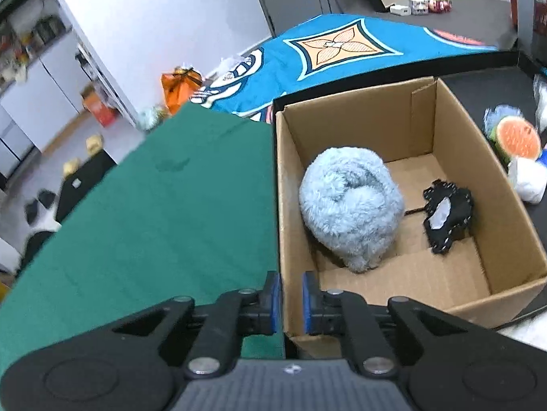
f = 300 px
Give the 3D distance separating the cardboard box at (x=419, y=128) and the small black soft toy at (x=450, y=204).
9.1 cm
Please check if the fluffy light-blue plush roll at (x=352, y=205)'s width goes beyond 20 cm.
no
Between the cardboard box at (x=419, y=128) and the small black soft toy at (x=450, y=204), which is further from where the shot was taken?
the cardboard box
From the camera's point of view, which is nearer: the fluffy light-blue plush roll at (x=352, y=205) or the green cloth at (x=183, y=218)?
the fluffy light-blue plush roll
